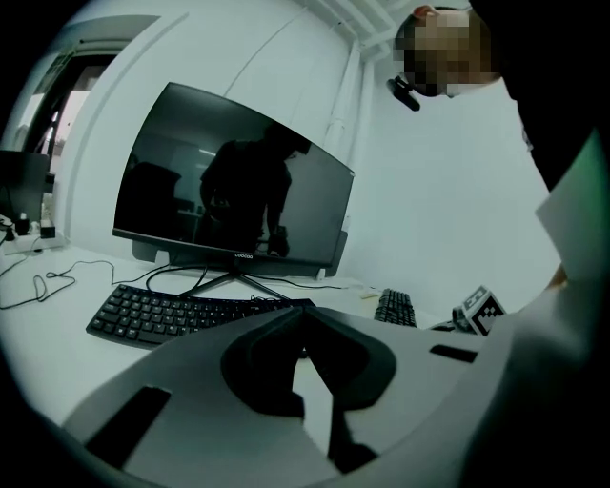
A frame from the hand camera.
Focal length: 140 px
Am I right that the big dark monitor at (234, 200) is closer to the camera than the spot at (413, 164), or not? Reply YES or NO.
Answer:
YES.
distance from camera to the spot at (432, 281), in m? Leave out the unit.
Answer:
0.559
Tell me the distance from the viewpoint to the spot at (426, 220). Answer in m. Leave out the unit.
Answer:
0.626
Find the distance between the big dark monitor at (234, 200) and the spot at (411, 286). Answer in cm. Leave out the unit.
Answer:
85.5
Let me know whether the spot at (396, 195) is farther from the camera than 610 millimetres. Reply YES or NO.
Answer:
YES.
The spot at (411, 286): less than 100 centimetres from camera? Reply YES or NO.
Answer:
YES.
